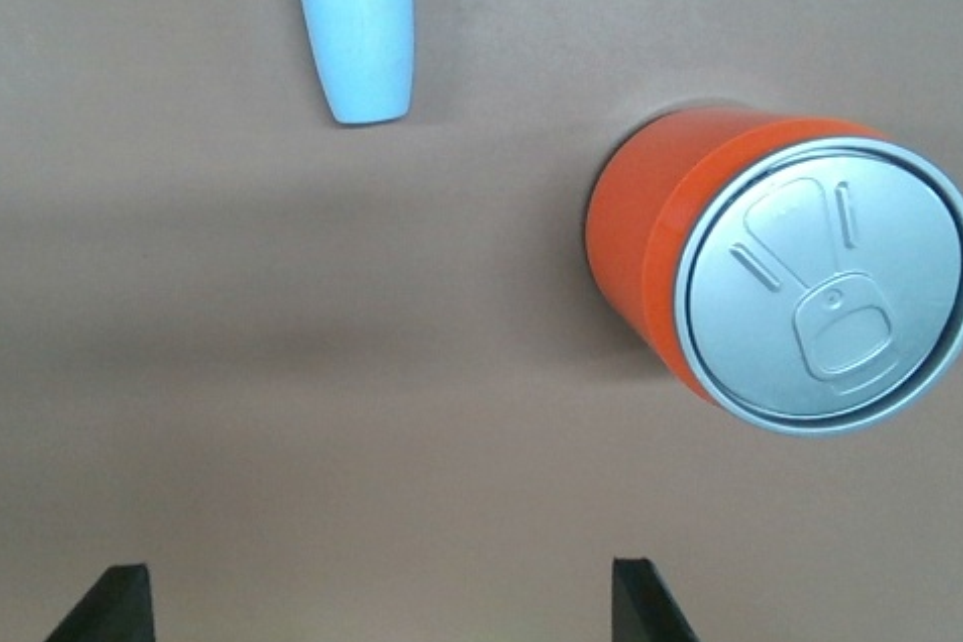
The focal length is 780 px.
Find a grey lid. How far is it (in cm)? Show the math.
Location: (830, 269)
Opposite edges: (827, 140), (827, 431)
Size in the image = 431 - 140 = 291 px
Real size ~ 16.1 cm
Distance from the camera = focal length * real size / size in the image = 780 * 16.1 / 291 = 43.2 cm
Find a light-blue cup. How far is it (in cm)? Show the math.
Location: (356, 1)
Opposite edges: (312, 45), (412, 35)
Size in the image = sqrt((412 - 312)**2 + (45 - 35)**2) = 100 px
Real size ~ 7.0 cm
Distance from the camera = focal length * real size / size in the image = 780 * 7.0 / 100 = 54.6 cm
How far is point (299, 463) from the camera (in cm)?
66.4
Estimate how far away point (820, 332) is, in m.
0.42
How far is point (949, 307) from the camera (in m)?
0.41
